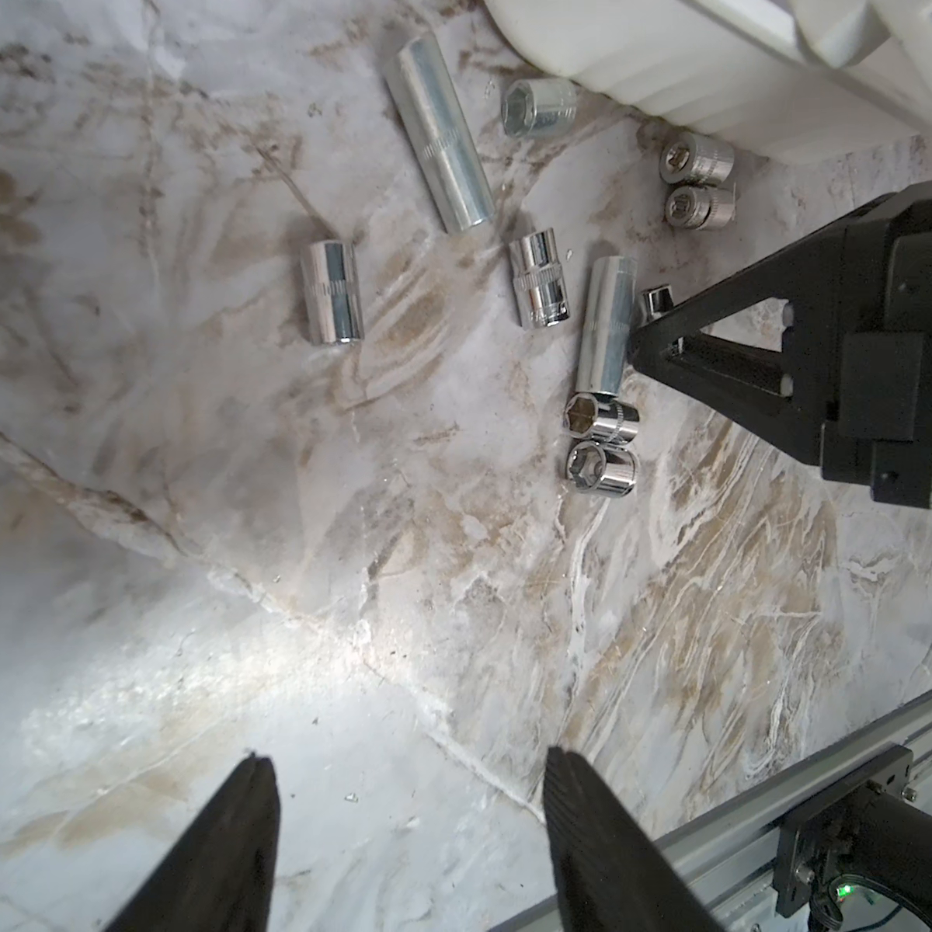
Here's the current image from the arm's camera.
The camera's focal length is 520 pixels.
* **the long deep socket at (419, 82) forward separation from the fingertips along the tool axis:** 117 mm
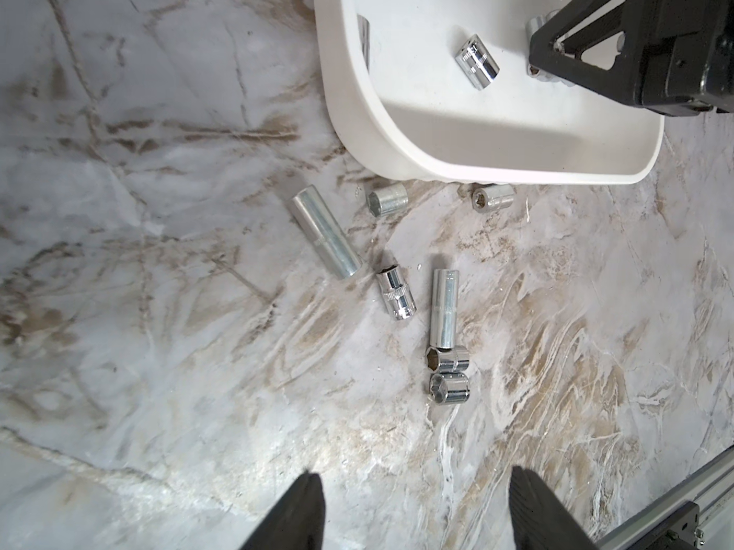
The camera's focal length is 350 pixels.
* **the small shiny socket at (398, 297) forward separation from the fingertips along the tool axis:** 118 mm
